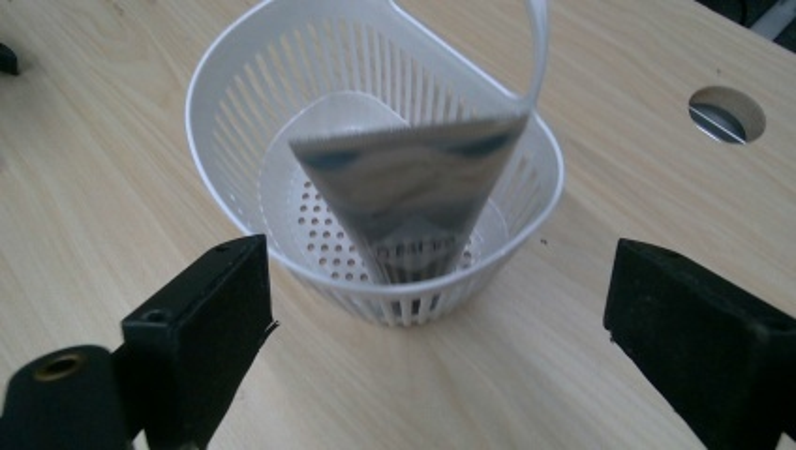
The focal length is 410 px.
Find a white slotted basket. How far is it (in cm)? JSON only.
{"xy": [320, 66], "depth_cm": 23.3}
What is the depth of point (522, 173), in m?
0.180
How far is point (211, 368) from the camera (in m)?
0.070
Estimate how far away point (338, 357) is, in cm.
22.3
